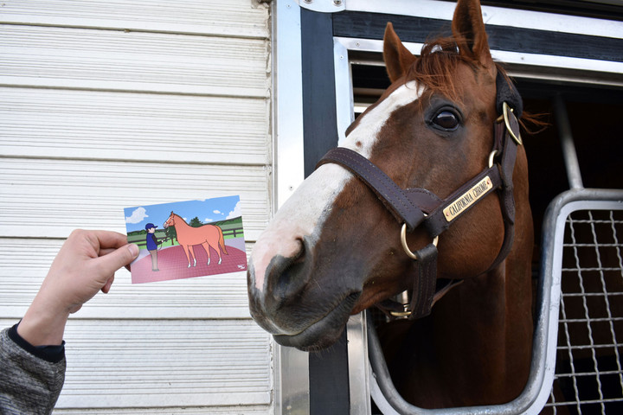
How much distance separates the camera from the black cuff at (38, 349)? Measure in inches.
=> 22.5 inches
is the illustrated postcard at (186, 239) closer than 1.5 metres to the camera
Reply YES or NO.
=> YES
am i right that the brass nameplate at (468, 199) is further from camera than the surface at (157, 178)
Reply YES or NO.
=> NO
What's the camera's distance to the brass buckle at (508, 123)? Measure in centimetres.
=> 79.0 centimetres
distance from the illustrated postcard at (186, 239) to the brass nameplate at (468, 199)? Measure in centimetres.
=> 42.6 centimetres
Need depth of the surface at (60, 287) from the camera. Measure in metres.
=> 0.587 metres
